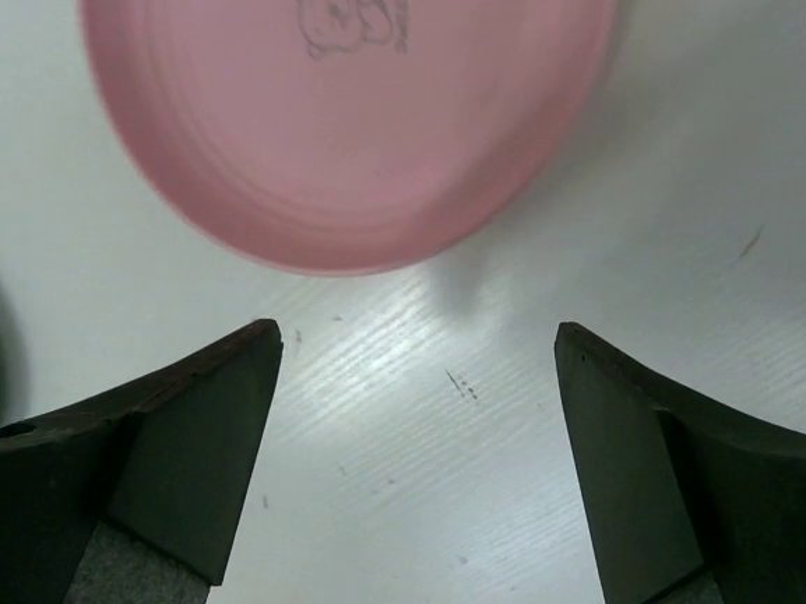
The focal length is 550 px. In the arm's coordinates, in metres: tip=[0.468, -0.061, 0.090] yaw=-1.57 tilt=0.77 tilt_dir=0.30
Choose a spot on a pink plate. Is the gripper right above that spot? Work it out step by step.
Pink plate: pixel (338, 99)
Going straight down, the gripper lands at: (472, 289)
Error right in the image ≈ -0.053 m
Error up in the image ≈ 0.073 m
Image right, in the arm's axes = (cos(yaw), sin(yaw)) = (cos(-1.57), sin(-1.57)) = (0.001, -1.000)
Image up, in the arm's axes = (-sin(yaw), cos(yaw)) = (1.000, 0.001)
Move = error right × image right + error up × image up = -0.053 × (0.001, -1.000) + 0.073 × (1.000, 0.001) = (0.073, 0.053) m
New position = tip + move = (0.468, -0.061) + (0.073, 0.053) = (0.541, -0.008) m
Distance to move = √(0.073² + 0.053²) = 0.090 m
Lined up (within 0.02 m)? 0.090 ≥ 0.02, so no
